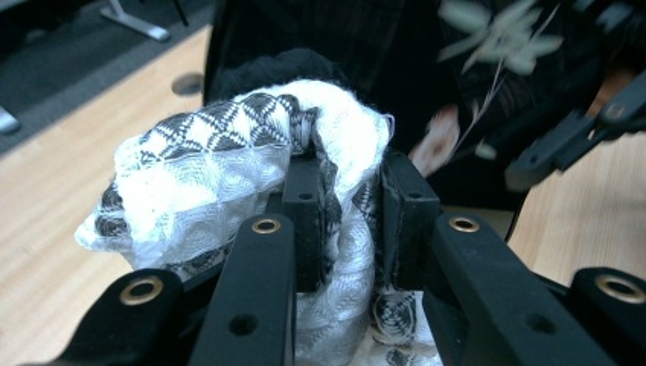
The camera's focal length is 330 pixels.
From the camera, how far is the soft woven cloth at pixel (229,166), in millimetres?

88 mm.

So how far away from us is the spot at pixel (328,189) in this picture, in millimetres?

90 mm.

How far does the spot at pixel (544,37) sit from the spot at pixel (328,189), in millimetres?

98 mm.

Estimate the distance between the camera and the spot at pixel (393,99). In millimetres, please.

120 mm.

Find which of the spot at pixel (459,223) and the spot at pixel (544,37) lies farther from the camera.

The spot at pixel (544,37).

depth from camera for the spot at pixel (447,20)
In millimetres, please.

108 mm.

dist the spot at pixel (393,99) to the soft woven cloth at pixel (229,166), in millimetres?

65 mm.

